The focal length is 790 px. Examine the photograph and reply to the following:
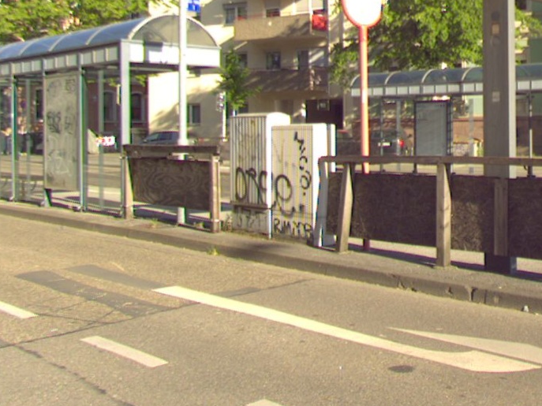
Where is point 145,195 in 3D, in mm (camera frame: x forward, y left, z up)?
(11735, 1675, 125)

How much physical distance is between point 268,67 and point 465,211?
3794 centimetres

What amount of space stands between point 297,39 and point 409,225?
34790mm

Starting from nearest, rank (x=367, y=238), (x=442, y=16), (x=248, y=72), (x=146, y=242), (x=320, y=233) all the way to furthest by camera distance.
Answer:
(x=367, y=238)
(x=320, y=233)
(x=146, y=242)
(x=442, y=16)
(x=248, y=72)

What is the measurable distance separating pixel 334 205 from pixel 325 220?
0.29 metres

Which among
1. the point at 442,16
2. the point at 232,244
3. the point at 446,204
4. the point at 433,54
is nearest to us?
the point at 446,204

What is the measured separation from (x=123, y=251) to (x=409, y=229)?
3.89 m

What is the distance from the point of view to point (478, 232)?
698cm

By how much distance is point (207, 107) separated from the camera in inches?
1849

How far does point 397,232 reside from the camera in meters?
7.86

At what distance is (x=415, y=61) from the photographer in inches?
1236

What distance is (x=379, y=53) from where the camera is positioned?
39.2 m

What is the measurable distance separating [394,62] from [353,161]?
1239 inches

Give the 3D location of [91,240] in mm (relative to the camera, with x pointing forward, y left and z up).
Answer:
(11342, 2291, -445)

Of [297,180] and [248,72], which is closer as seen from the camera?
[297,180]

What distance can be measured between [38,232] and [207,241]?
360 cm

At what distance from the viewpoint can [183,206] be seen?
35.6 ft

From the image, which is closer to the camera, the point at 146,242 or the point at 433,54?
the point at 146,242

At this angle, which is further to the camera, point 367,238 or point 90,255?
point 90,255

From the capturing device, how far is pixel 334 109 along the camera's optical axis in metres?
48.0

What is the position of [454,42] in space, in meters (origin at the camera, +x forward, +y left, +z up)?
(32.95, -7.88, 6.72)

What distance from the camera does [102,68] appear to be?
43.8 ft

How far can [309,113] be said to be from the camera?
46.1 m
